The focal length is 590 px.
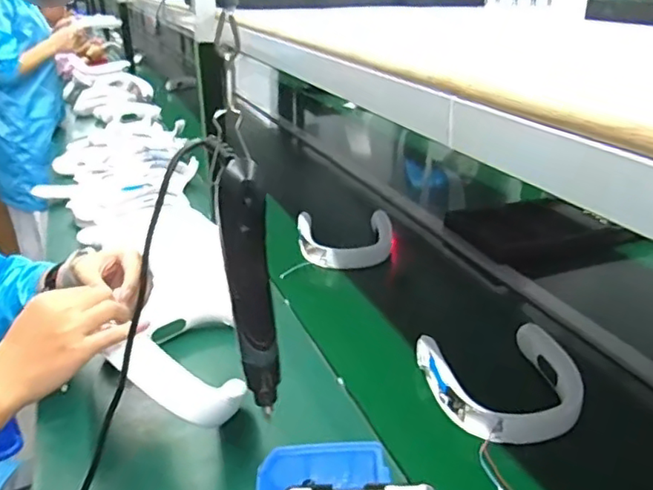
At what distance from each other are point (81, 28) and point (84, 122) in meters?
0.405

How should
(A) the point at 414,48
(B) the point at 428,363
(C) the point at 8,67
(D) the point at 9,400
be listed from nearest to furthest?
(D) the point at 9,400, (B) the point at 428,363, (A) the point at 414,48, (C) the point at 8,67

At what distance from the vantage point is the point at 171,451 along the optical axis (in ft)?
2.425

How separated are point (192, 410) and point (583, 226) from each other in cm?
112.7

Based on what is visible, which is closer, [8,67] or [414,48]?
[414,48]

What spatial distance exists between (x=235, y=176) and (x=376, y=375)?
30.22 inches

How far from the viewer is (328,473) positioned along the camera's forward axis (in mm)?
647

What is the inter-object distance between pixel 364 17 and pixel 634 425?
1102 millimetres

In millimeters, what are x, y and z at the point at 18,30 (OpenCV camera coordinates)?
(-1114, -776, 2186)

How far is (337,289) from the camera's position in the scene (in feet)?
3.989

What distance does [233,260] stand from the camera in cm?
46.5

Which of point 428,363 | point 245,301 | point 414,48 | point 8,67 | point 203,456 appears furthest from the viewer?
point 8,67

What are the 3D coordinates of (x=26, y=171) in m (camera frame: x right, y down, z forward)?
(-1.152, -0.284, 2.317)

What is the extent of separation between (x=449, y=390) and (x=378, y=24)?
1.013 meters

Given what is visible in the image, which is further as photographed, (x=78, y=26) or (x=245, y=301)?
(x=78, y=26)

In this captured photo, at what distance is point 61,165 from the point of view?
1815mm

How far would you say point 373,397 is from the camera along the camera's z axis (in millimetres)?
1099

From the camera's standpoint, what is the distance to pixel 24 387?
55.6 centimetres

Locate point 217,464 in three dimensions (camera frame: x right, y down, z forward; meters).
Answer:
(-0.133, 0.267, 0.728)

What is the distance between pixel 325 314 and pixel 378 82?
5.765ft

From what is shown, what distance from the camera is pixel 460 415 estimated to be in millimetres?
784

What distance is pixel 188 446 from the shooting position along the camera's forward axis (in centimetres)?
74.9

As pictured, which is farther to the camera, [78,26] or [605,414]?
[78,26]
